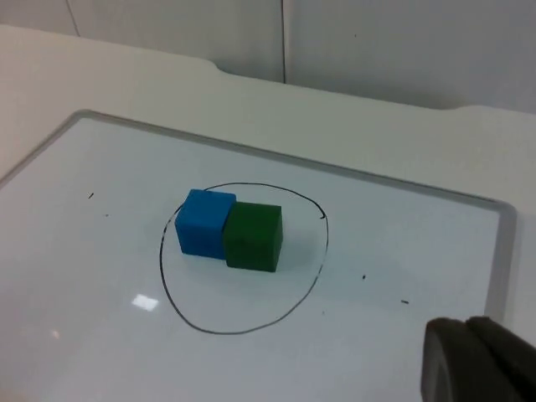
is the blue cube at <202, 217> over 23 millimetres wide Yes
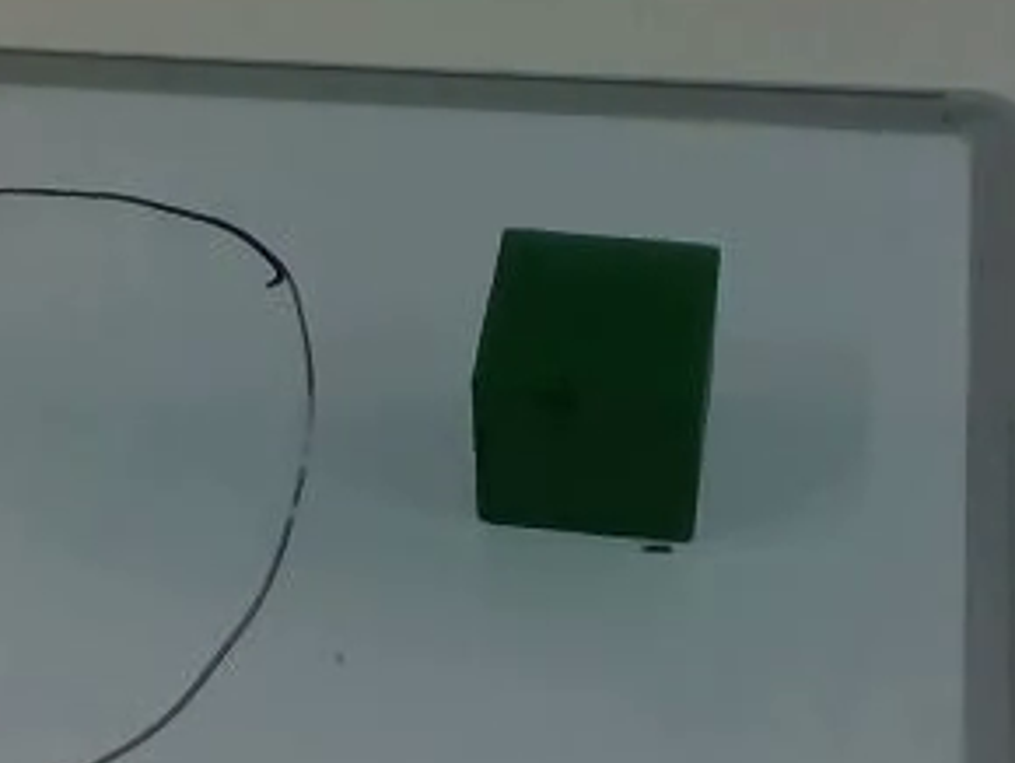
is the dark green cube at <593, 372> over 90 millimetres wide No
